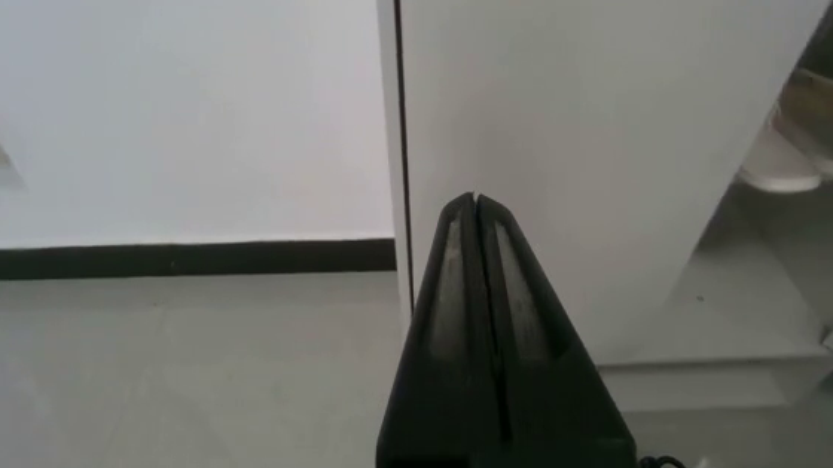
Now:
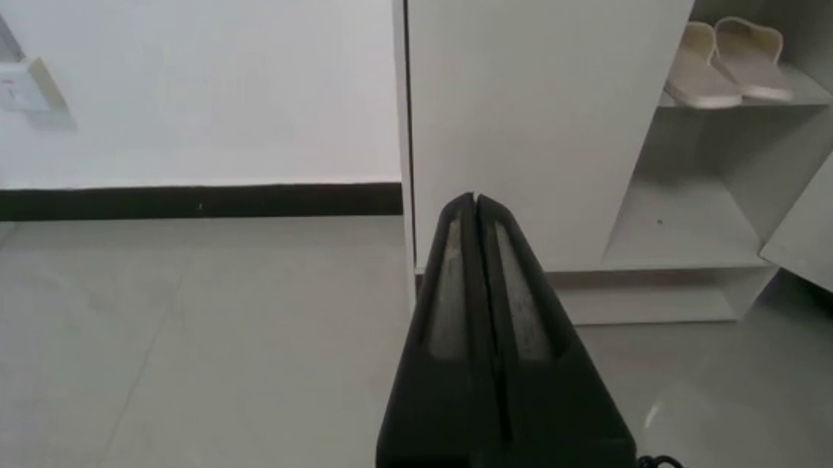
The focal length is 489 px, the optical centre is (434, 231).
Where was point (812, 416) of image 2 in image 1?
out of view
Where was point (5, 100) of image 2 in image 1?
out of view
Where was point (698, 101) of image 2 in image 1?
[767, 184]
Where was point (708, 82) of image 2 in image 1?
[776, 157]
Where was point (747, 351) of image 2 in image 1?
[803, 449]
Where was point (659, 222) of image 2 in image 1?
[700, 299]
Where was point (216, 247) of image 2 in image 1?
[188, 314]
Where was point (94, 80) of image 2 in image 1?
[38, 134]
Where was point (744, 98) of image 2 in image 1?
[823, 179]
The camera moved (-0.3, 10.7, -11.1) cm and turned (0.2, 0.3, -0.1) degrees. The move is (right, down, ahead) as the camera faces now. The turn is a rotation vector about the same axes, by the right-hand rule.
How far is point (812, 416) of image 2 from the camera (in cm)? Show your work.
In image 1: out of view, so can't triangulate
Depth ≈ 69.1 cm
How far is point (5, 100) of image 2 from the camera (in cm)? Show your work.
In image 1: out of view, so can't triangulate
Depth ≈ 75.9 cm
